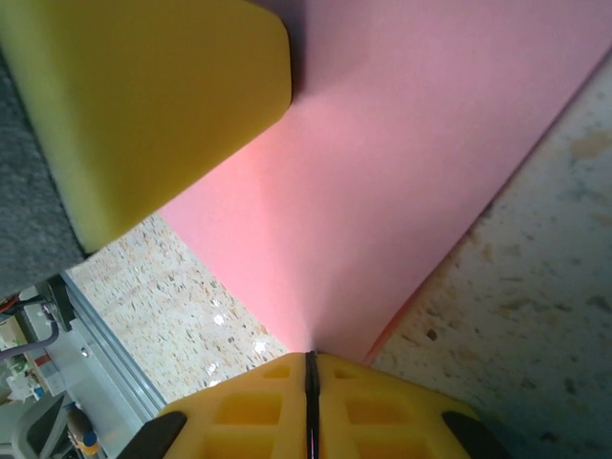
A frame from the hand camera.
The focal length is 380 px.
Q: depth check: point (203, 293) vs point (371, 71), which is farther
Use a full sentence.
A: As for point (203, 293) and point (371, 71), the farther away is point (203, 293).
Q: How far would I have to move to get from point (176, 298) to point (526, 228) in a straight line in meters? Use a full sentence.
A: A straight line from point (176, 298) to point (526, 228) would be 0.127 meters long.
Q: Where along the depth axis is point (176, 298), counting from the camera in meters? Use a full sentence.
A: The camera is separated from point (176, 298) by 0.144 meters.
Q: Is it the case that point (9, 303) lies farther from the camera than point (526, 228)? Write 1 for yes and 0 for no.
A: 1
Q: What's the camera's distance to point (114, 256) in meters? Use a full sentence.
A: Point (114, 256) is at a depth of 0.181 meters.
